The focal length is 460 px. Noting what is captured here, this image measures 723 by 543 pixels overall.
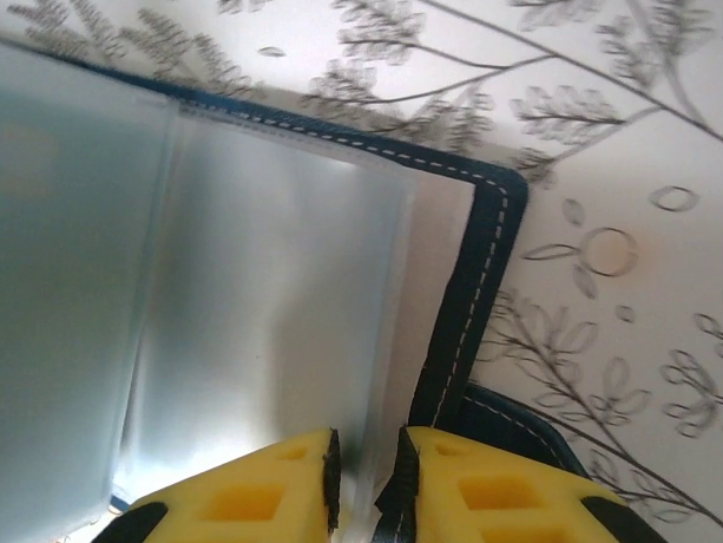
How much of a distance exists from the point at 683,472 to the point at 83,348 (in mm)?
117

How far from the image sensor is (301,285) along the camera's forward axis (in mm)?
94

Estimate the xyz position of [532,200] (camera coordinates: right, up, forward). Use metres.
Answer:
(0.032, 0.013, 0.086)

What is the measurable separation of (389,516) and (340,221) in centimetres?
6.4

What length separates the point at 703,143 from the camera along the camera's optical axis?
0.253ft

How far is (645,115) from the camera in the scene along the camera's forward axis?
7.9 cm

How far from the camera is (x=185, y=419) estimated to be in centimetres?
10.6

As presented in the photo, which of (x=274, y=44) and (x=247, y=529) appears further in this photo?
(x=274, y=44)

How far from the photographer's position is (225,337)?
101 mm

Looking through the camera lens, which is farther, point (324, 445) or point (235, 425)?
point (235, 425)

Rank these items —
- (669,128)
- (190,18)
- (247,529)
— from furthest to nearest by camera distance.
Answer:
(190,18), (669,128), (247,529)

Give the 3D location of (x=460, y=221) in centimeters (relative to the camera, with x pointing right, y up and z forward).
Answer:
(1.9, 1.0, 8.9)

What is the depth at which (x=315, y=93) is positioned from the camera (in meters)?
0.095

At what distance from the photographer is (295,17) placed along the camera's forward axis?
9.4cm

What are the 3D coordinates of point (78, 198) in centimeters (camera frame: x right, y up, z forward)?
(-5.1, 1.3, 8.3)

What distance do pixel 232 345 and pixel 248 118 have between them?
49 millimetres

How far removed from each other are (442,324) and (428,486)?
3.2 cm

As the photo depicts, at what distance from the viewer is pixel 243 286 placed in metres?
0.098

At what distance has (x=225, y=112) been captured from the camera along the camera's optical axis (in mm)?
99

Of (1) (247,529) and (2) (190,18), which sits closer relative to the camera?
(1) (247,529)

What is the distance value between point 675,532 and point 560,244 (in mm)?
58

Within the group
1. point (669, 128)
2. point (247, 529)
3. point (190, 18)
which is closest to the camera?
point (247, 529)
